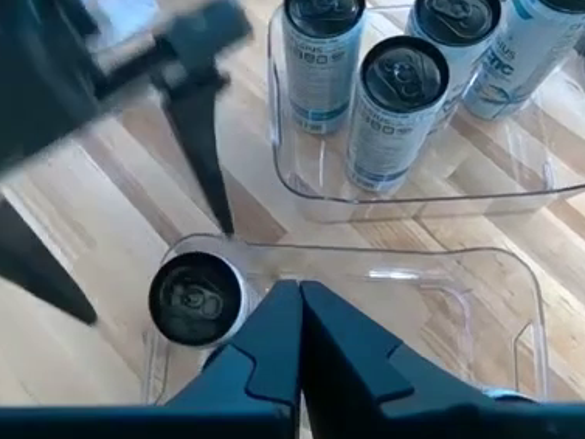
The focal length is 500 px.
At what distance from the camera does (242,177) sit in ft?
1.550

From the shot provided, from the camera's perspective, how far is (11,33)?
15.7 centimetres

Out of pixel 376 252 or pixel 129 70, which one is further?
pixel 376 252

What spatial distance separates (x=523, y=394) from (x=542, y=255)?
117 millimetres

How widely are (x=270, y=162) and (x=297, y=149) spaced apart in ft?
0.090

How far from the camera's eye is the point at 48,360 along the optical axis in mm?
436

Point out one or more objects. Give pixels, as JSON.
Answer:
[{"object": "clear plastic bin", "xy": [480, 300]}]

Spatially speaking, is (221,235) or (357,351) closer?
(357,351)

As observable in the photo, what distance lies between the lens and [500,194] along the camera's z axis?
0.460 meters

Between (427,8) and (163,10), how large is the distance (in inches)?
12.05

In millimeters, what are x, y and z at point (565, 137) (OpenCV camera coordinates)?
(246, -74, 471)

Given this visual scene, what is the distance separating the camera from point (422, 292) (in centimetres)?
44.1

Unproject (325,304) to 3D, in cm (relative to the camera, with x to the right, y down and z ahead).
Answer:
(0.6, 1.5, 9.1)

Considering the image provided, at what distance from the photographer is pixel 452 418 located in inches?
1.66

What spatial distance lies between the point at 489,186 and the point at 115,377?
37.1 cm

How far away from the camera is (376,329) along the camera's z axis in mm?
81

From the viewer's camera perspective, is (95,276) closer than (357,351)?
No

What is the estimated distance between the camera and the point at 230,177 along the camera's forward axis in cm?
47.3
